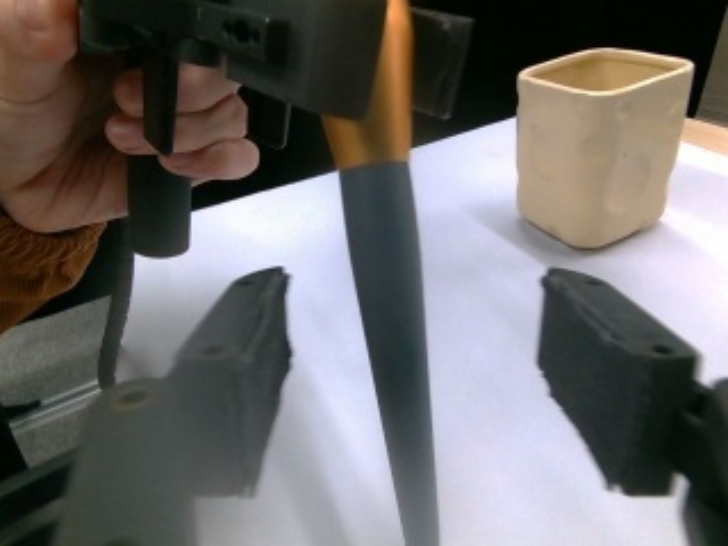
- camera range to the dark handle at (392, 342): 0.117 m
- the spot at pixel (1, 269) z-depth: 0.212 m
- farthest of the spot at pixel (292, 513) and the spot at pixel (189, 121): the spot at pixel (292, 513)
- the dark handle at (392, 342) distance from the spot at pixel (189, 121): 0.114 m
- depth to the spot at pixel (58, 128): 0.180 m
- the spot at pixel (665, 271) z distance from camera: 0.302 m
